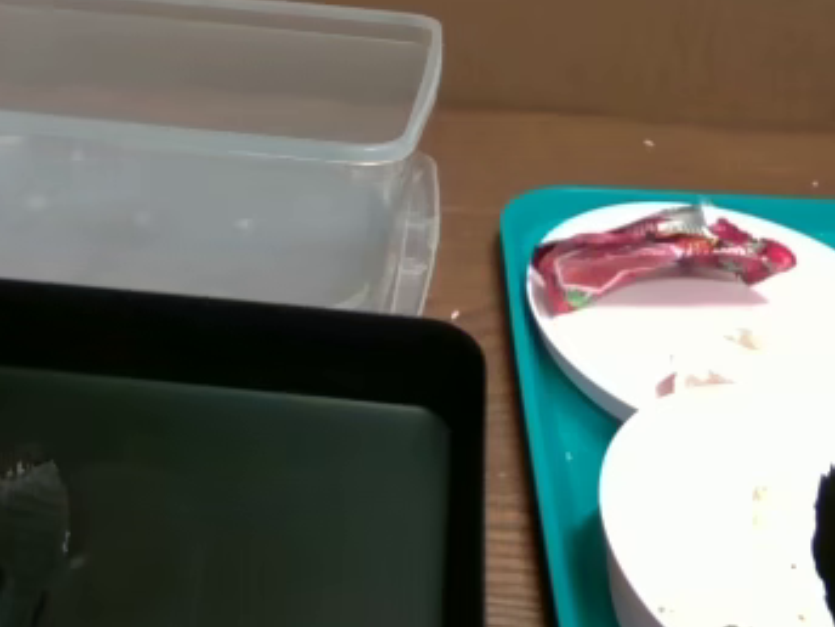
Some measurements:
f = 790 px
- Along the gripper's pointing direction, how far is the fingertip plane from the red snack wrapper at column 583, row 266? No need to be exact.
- That'd be 25 cm.
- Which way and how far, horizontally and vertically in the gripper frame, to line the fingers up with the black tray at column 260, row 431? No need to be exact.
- The in-plane displacement from the gripper axis to the black tray at column 260, row 431 amounts to 7 cm to the left and 14 cm down.
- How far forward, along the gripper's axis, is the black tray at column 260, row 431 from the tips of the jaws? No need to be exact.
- Close to 17 cm.
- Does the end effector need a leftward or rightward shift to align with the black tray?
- That's left.
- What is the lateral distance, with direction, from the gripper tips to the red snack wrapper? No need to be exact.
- Something like 7 cm to the right.
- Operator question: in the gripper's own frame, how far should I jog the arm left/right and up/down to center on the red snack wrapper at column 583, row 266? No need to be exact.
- The gripper should go 7 cm to the right and 12 cm down.
